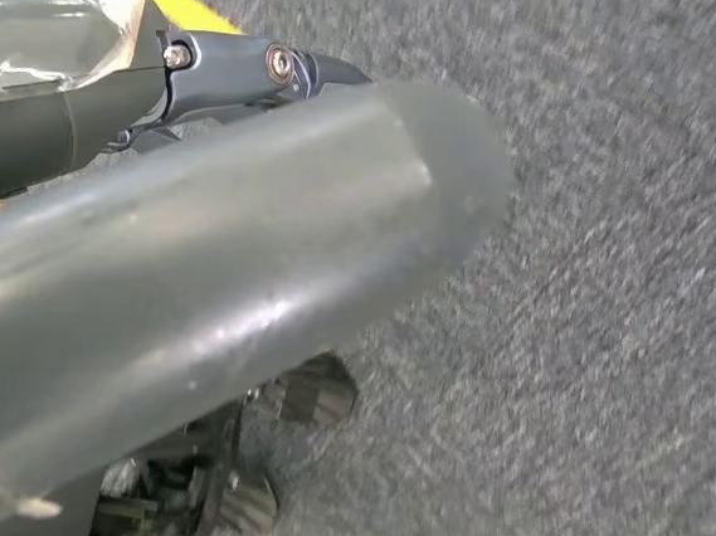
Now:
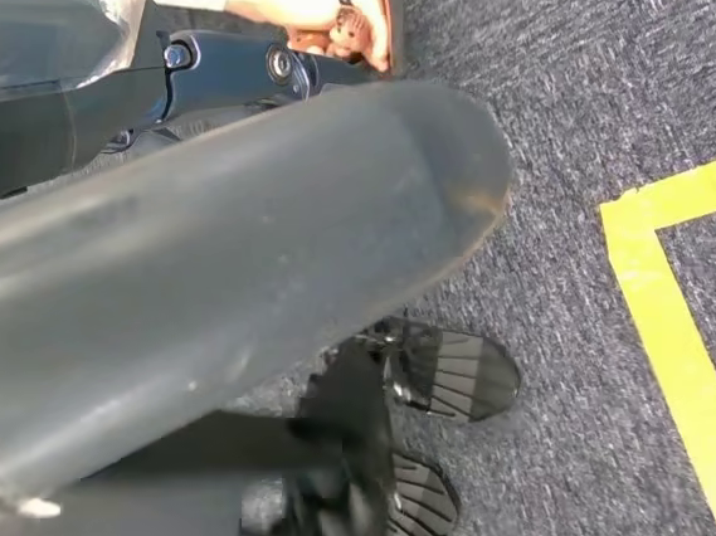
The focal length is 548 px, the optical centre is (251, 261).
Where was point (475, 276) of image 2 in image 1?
hidden
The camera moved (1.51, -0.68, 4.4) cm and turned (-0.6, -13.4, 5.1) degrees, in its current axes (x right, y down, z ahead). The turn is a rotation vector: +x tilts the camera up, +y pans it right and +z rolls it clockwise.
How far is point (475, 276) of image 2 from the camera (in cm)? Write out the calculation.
In image 1: hidden, so can't triangulate
Estimated depth ≈ 68.9 cm
